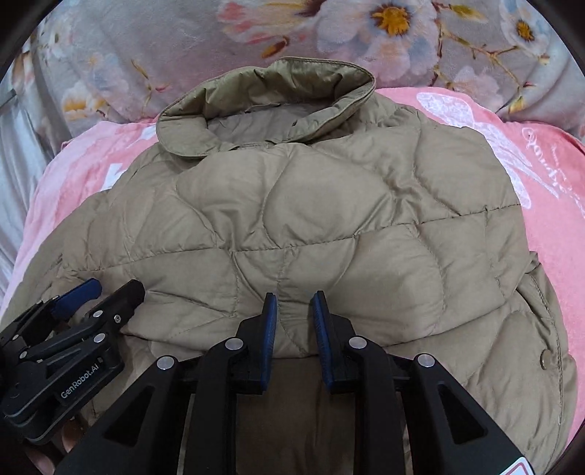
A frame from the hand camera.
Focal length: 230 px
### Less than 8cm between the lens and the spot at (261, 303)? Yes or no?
no

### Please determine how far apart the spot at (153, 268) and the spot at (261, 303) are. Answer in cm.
7.9cm

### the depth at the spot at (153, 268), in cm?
12.9cm

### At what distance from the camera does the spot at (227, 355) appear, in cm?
6.7cm

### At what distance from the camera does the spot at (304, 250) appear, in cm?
11.9cm

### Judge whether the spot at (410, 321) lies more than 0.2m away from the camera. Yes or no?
no

